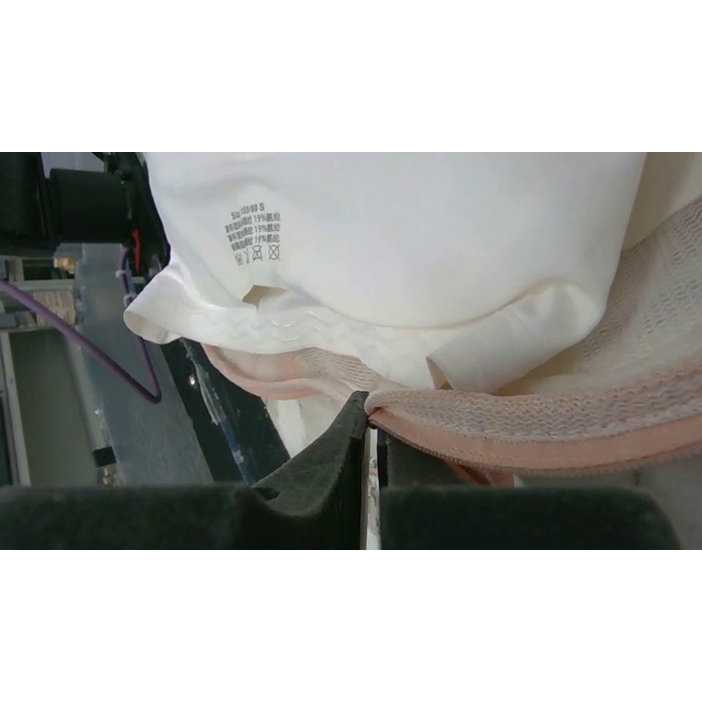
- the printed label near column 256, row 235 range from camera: 0.162m
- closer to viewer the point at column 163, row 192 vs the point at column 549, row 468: The point at column 549, row 468
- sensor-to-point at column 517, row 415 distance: 0.096m
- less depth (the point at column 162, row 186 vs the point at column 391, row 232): The point at column 391, row 232
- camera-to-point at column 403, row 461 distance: 0.089m
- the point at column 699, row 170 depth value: 0.092m
